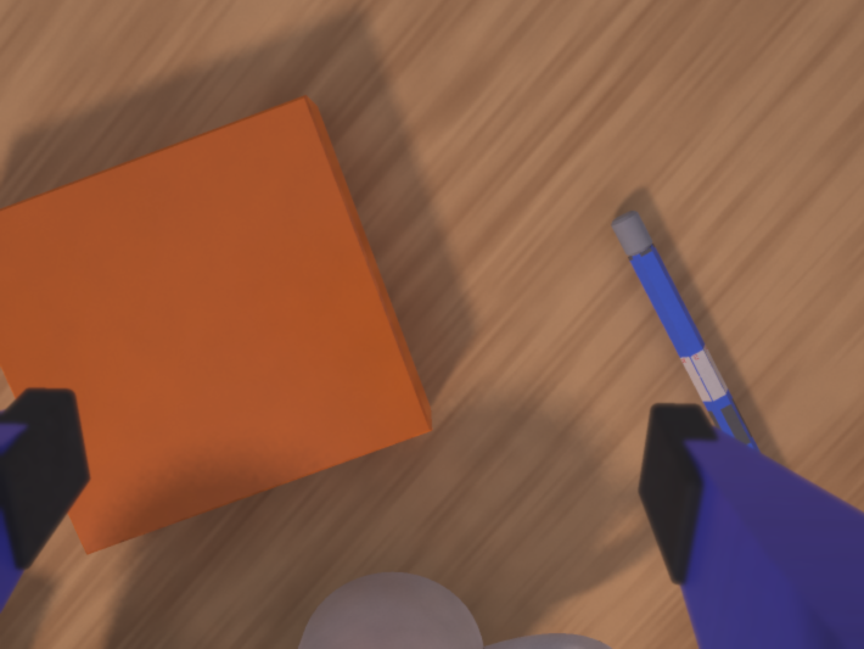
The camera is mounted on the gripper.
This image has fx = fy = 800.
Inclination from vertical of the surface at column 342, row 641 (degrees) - 3 degrees
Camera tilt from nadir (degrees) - 9 degrees
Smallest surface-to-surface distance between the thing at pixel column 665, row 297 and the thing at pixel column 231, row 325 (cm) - 7.8 centimeters
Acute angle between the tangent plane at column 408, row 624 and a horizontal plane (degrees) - 87 degrees
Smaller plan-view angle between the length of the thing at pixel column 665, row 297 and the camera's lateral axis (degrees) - 61 degrees
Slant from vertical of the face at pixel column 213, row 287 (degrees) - 90 degrees
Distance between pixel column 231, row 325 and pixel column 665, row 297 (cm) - 14.1 centimeters
